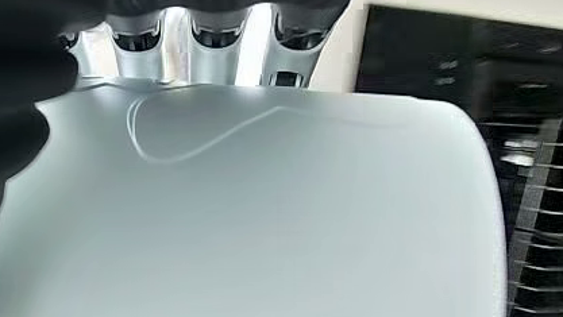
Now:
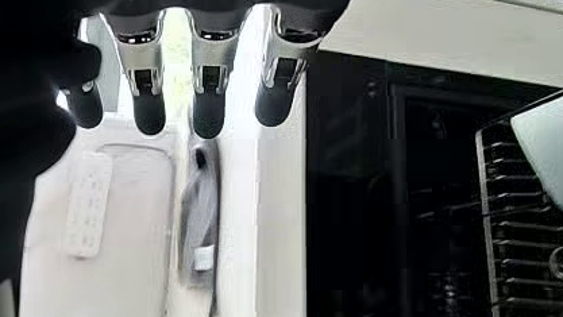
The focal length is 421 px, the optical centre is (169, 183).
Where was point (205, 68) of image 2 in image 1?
moved
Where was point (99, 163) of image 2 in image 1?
hidden
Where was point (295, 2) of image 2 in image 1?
on the gripper
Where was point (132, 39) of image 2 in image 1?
on the gripper
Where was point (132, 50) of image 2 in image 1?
moved
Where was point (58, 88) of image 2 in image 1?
on the gripper
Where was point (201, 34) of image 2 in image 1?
on the gripper
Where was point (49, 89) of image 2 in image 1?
on the gripper
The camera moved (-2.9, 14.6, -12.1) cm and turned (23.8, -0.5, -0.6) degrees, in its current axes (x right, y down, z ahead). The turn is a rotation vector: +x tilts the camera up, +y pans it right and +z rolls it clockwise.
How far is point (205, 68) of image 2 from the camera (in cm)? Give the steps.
Same point in image 1: it moved, so can't triangulate
Estimated depth ≈ 14.1 cm
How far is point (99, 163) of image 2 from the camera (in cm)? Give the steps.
Same point in image 1: hidden, so can't triangulate
Estimated depth ≈ 81.2 cm
